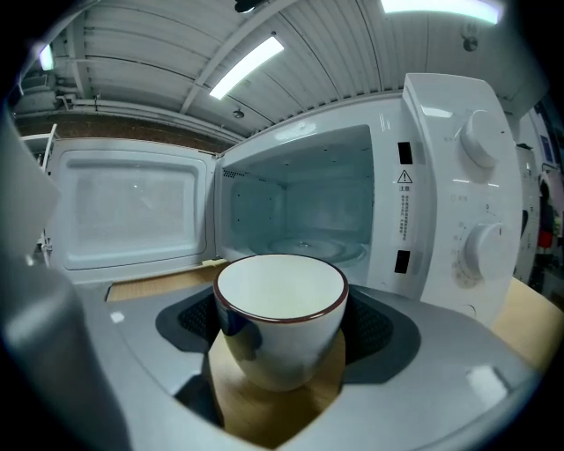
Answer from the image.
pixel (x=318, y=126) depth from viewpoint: 13.8 centimetres.
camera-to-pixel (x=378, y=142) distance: 10.4 centimetres.
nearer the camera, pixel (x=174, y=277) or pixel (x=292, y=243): Pixel (x=174, y=277).
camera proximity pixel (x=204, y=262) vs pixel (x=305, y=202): Pixel (x=204, y=262).
